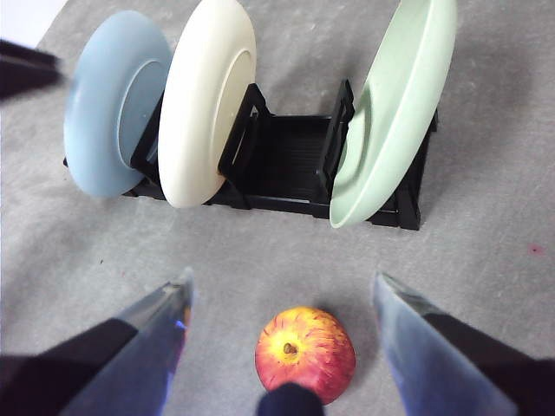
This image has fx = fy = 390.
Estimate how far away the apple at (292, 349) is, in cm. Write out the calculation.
Real size: about 7.3 cm
Endpoints: (258, 341), (355, 365)
Size in pixels = sqrt((355 - 258)^2 + (365 - 341)^2) = 100 px
Depth = focal length * real size / size in pixels = 390 * 7.3 / 100 = 28.5 cm
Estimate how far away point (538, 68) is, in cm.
36.8
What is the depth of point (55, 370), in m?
0.06
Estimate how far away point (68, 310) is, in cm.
45.6
